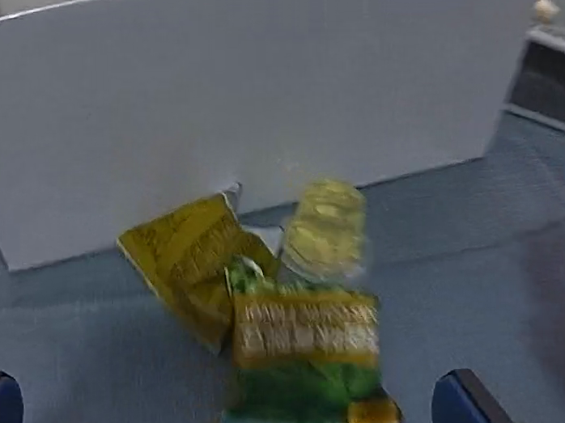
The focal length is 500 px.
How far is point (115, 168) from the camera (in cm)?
19.8
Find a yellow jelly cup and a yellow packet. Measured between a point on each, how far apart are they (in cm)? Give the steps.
Yellow jelly cup: at (326, 225), depth ≈ 21.6 cm
Yellow packet: at (189, 265), depth ≈ 19.2 cm
Gap in the image plane ≈ 6.0 cm
Depth gap = 21.6 − 19.2 = 2.4 cm
Distance = √(gap in the image plane² + depth gap²) = √(6.0² + 2.4²) = 6.5 cm
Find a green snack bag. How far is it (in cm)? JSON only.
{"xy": [306, 366], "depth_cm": 17.0}
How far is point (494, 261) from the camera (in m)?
0.23
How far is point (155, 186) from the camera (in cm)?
21.2
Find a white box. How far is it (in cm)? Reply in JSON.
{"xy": [225, 91], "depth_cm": 18.8}
